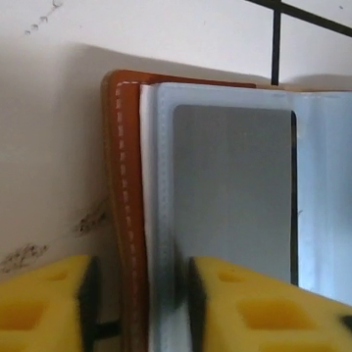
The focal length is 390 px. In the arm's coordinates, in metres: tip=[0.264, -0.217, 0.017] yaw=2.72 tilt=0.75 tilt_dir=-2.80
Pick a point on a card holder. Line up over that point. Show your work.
Card holder: pixel (121, 190)
Where the gripper would land: (143, 273)
Gap right in the picture ≈ -0.007 m
Gap up in the picture ≈ 0.021 m
Picture right, in the arm's axes = (cos(yaw), sin(yaw)) = (cos(2.72), sin(2.72)) = (-0.912, 0.409)
Picture up, in the arm's axes = (-sin(yaw), cos(yaw)) = (-0.409, -0.912)
Move = gap right * picture right + gap up * picture up = -0.007 * (-0.912, 0.409) + 0.021 * (-0.409, -0.912) = (-0.002, -0.022) m
New position = tip + move = (0.264, -0.217) + (-0.002, -0.022) = (0.262, -0.239) m
Distance to move = sqrt((-0.002)^2 + (-0.022)^2) = 0.022 m
Lined up already (within 0.02 m)? 0.022 >= 0.02, so no
